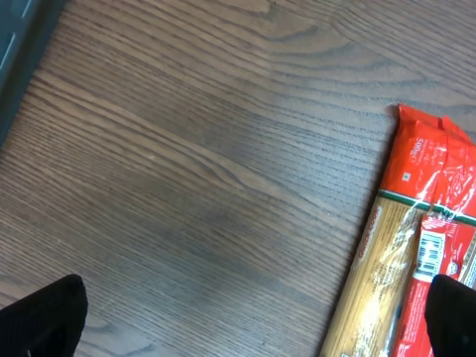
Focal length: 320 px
Question: Which side of the fingers is the red pasta packet at [469, 184] on, and how far over?
1. right: 147 millimeters 2. left: 147 millimeters
Answer: 1

Question: How far forward until the jaws are level with the red pasta packet at [469, 184]?
1. 298 millimeters 2. 189 millimeters 3. 468 millimeters 4. 120 millimeters
Answer: 4

